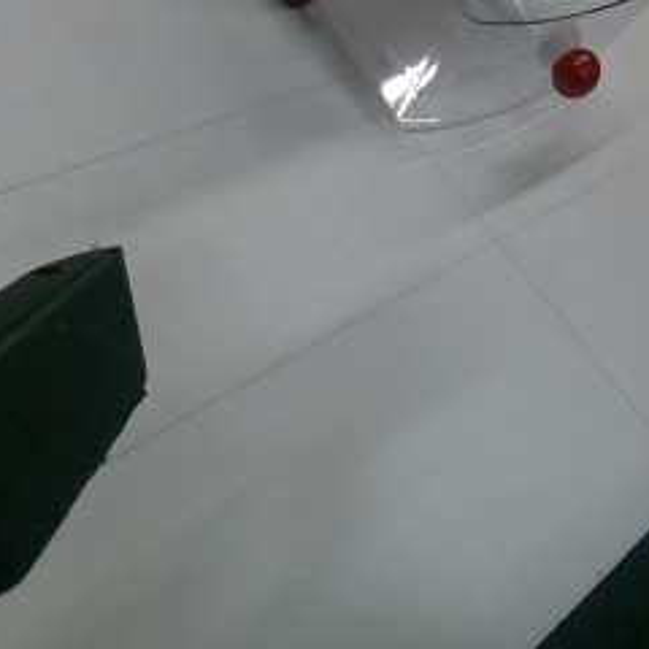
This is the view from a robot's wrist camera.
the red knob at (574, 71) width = 0.6 inches
